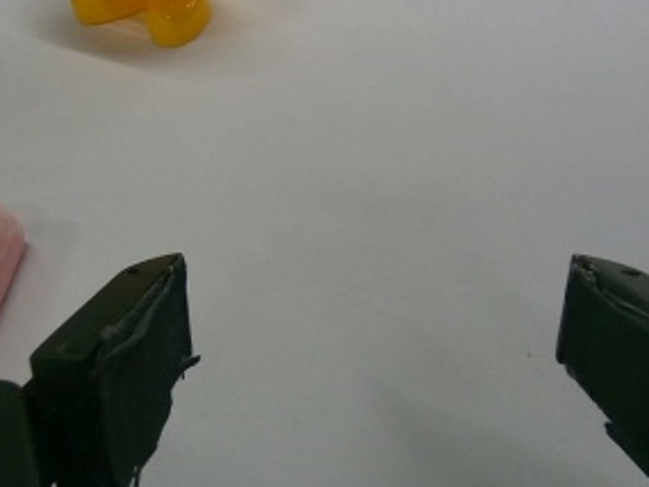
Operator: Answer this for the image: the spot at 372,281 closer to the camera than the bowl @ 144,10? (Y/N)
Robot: Y
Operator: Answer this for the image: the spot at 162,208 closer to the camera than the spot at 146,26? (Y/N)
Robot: Y
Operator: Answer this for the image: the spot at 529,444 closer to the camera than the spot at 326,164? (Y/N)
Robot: Y
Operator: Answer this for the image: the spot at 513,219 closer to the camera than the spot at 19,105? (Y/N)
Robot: Y
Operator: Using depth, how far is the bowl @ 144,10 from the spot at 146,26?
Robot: about 0.009 metres
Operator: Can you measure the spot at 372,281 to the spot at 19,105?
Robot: about 0.204 metres
